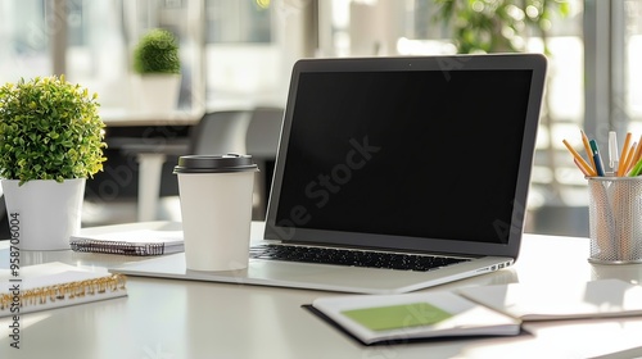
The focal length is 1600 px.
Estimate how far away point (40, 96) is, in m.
1.840
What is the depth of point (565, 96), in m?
4.308
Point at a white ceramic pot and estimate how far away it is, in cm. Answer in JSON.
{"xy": [158, 92], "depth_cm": 493.8}
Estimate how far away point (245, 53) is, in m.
5.605
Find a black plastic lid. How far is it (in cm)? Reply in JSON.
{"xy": [215, 163], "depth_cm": 161.3}
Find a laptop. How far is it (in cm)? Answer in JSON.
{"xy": [394, 173], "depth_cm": 180.2}
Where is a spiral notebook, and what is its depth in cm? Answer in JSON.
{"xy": [131, 239], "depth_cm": 183.1}
